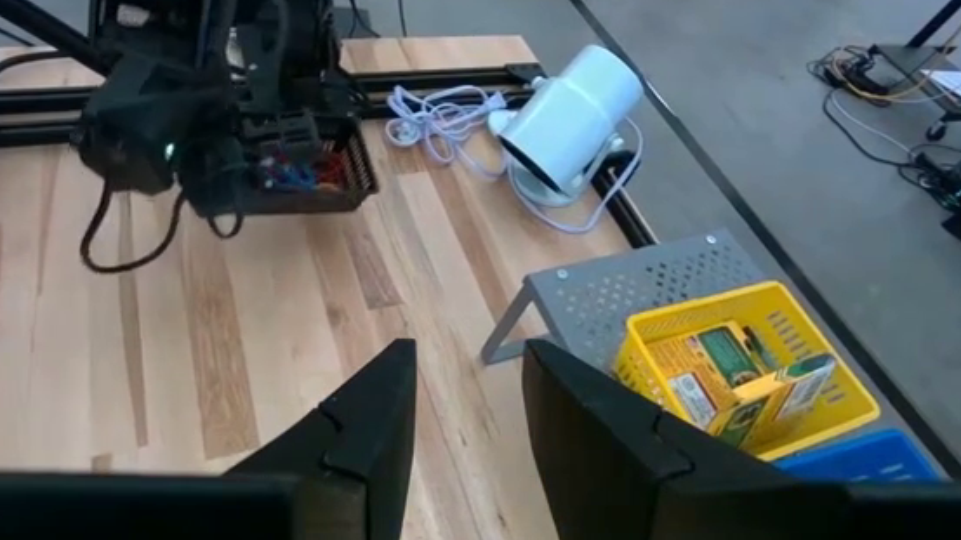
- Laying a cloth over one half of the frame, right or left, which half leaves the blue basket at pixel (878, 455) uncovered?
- left
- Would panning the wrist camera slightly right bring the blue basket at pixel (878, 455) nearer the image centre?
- yes
